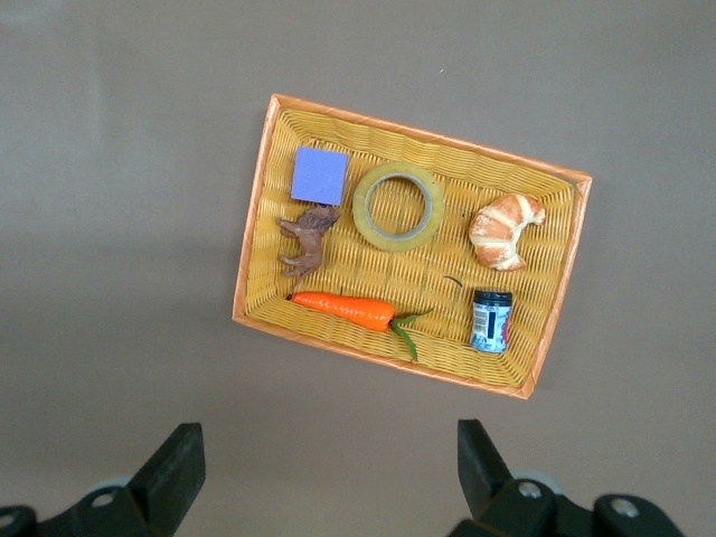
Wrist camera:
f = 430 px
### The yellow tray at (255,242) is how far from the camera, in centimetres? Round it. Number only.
54

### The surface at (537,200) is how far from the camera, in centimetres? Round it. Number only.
56

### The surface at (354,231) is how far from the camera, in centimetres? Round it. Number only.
59

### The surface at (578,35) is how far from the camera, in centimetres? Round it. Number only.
54

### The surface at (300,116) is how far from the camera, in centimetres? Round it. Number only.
52

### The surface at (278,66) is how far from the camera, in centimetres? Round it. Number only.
57

